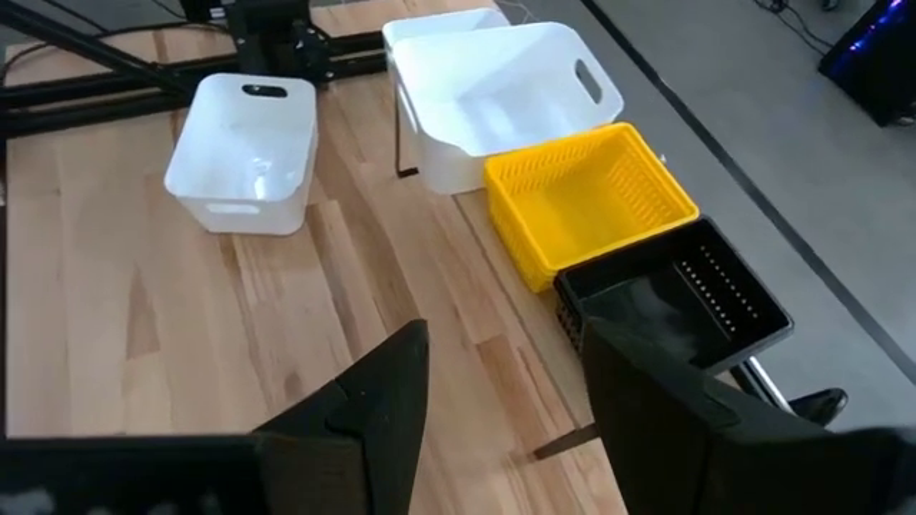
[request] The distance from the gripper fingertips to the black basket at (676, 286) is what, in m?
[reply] About 0.348 meters.
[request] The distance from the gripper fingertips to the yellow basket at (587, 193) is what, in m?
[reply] About 0.370 meters.
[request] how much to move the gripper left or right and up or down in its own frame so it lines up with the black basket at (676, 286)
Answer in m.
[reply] Right: 0.173 meters, then down: 0.110 meters.
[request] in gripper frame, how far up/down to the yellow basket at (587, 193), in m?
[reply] Down: 0.042 meters.
